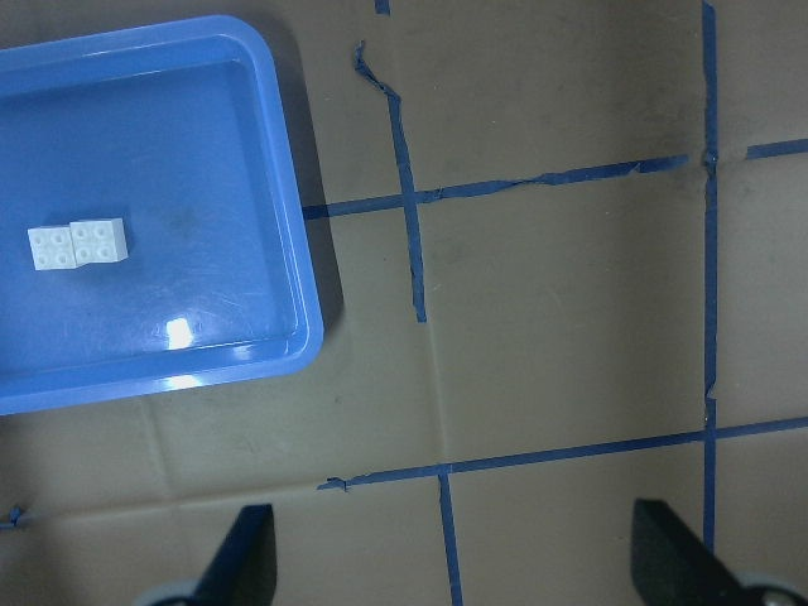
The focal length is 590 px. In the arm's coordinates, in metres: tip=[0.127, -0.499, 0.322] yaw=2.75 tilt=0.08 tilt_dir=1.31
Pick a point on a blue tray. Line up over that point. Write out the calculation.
Blue tray: at (153, 126)
Where the gripper would land: (417, 297)
Error right in the picture ≈ -0.198 m
Error up in the picture ≈ 0.139 m
Picture right, in the arm's axes = (cos(yaw), sin(yaw)) = (cos(2.75), sin(2.75)) = (-0.924, 0.382)
Picture up, in the arm's axes = (-sin(yaw), cos(yaw)) = (-0.382, -0.924)
Move = error right * picture right + error up * picture up = -0.198 * (-0.924, 0.382) + 0.139 * (-0.382, -0.924) = (0.130, -0.204) m
Target = tip + move = (0.127, -0.499) + (0.130, -0.204) = (0.257, -0.703) m
Distance to move = sqrt(0.130^2 + (-0.204)^2) = 0.242 m
Lined up before moving (within 0.02 m)? 0.242 >= 0.02, so no
